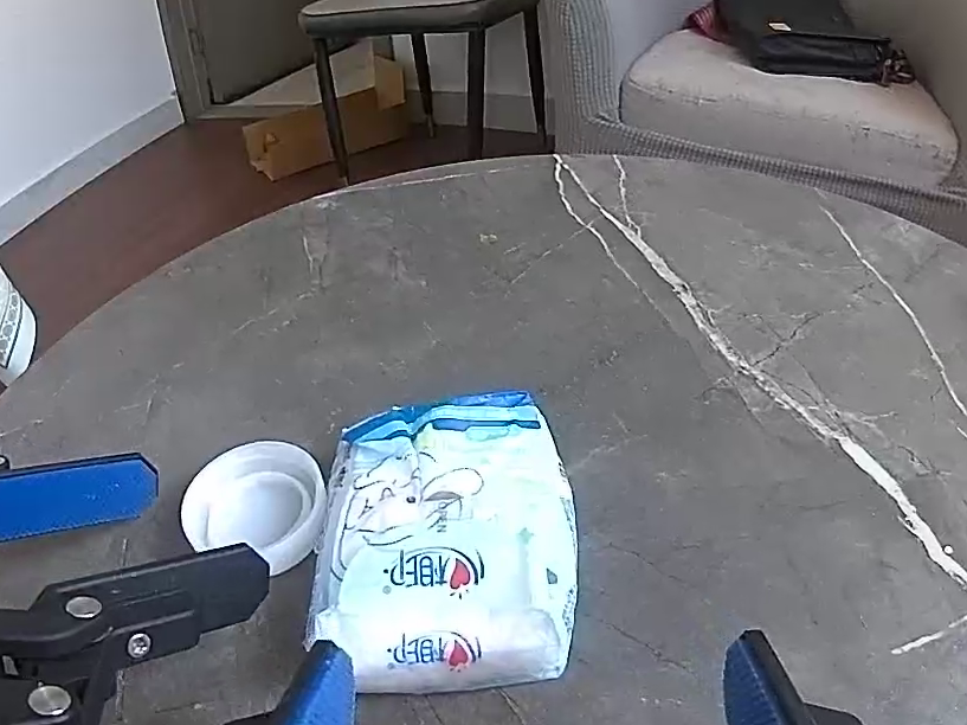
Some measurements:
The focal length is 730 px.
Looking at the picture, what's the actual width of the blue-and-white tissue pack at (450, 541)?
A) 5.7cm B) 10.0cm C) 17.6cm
A) 5.7cm
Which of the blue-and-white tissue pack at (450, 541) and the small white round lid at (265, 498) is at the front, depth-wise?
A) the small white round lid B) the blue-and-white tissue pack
B) the blue-and-white tissue pack
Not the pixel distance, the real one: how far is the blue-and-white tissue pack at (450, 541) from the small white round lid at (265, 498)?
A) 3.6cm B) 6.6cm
B) 6.6cm
